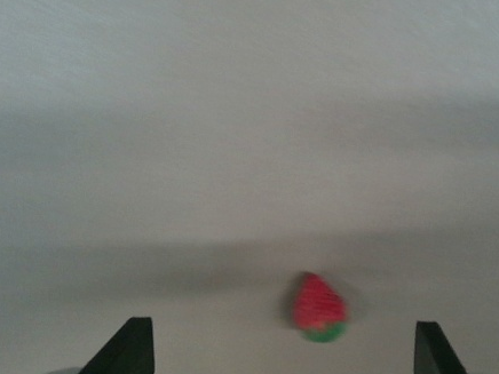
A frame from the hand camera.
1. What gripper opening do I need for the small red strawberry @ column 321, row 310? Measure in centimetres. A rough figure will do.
3 cm.
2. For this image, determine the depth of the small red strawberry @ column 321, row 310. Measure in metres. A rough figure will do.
0.25 m.
